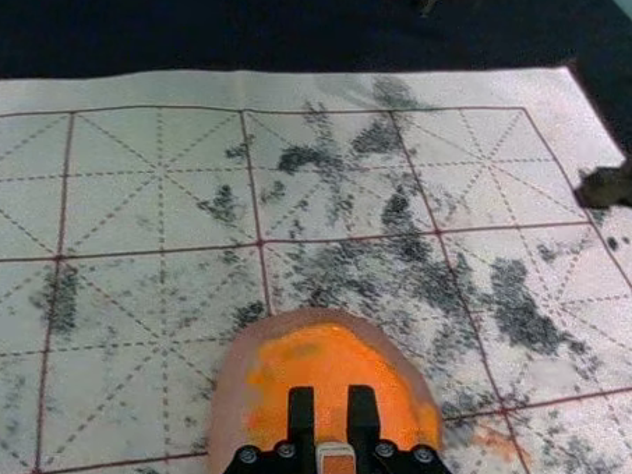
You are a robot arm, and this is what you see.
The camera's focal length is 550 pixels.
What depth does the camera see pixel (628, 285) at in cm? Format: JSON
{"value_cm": 30}
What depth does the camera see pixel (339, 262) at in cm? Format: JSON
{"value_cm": 28}
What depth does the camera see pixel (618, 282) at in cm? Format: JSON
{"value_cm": 30}
